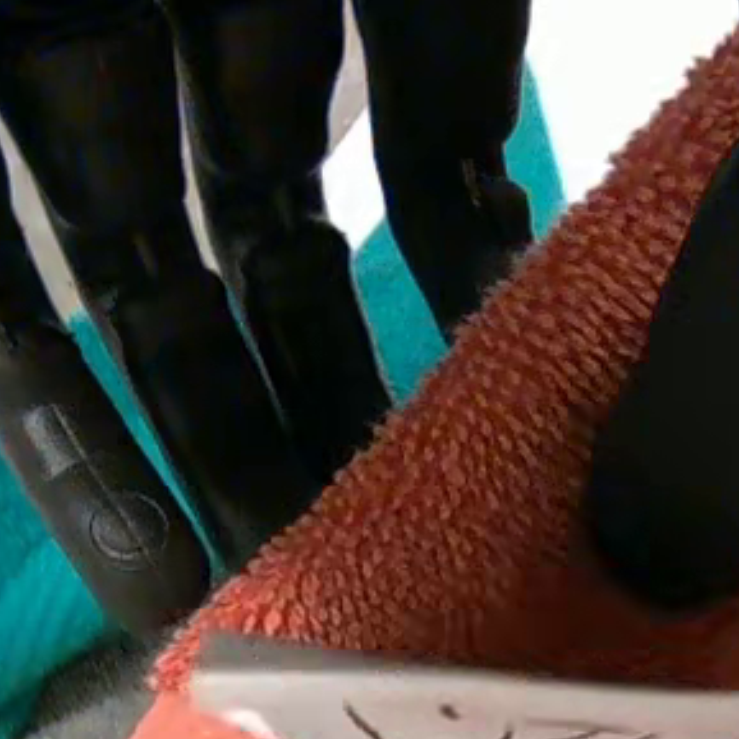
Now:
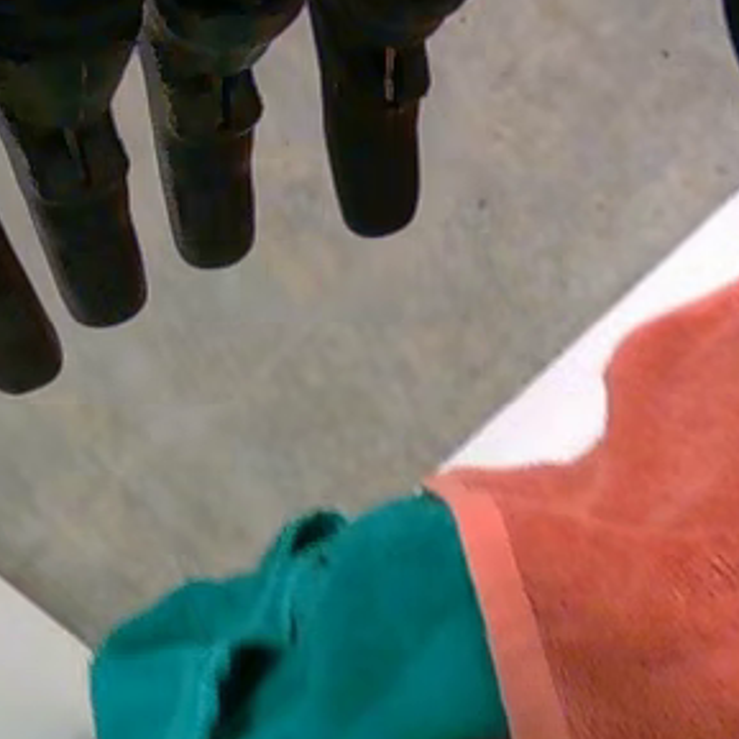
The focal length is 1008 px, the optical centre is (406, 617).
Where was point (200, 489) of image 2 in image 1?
out of view
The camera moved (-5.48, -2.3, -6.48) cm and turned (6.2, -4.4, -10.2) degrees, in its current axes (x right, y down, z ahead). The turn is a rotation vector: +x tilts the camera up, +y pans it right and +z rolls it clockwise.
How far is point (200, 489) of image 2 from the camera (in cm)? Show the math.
Match in image 1: out of view, so can't triangulate
Depth: about 60.3 cm
